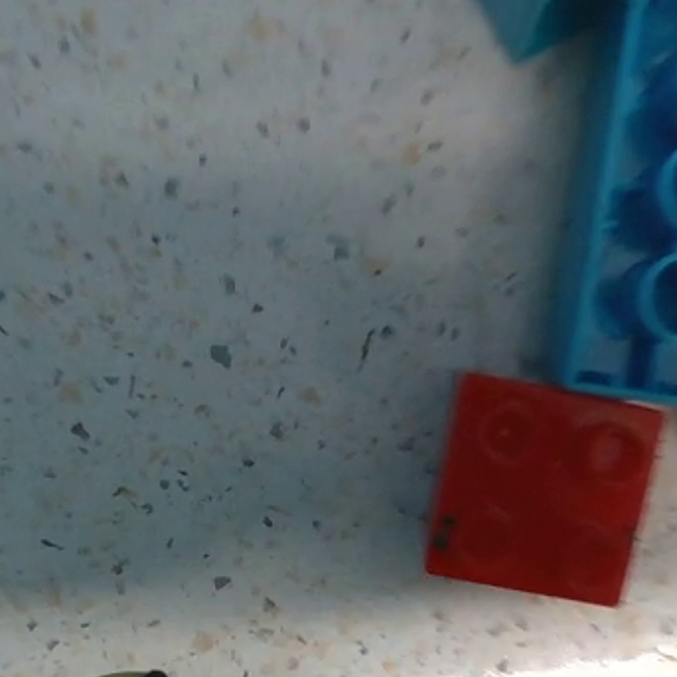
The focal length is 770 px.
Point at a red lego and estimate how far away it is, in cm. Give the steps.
Position in the image: (549, 464)
Edges: (522, 588), (563, 391)
Size in the image = sqrt((563 - 522)**2 + (588 - 391)**2) = 201 px
Physical size ~ 3.0 cm
Distance = focal length * physical size / size in the image = 770 * 3.0 / 201 = 11.5 cm
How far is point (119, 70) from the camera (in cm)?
12.5
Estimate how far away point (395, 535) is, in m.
0.136
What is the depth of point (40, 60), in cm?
12.4
